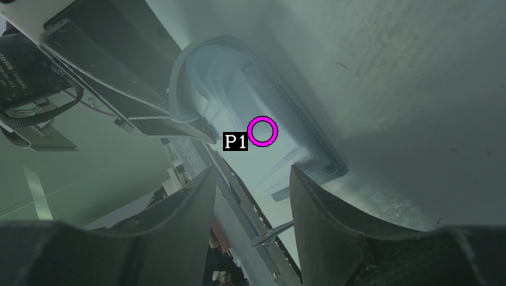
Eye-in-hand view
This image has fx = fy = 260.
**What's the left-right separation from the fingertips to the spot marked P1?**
Right: 0.6cm.

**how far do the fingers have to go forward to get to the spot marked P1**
1.6cm.

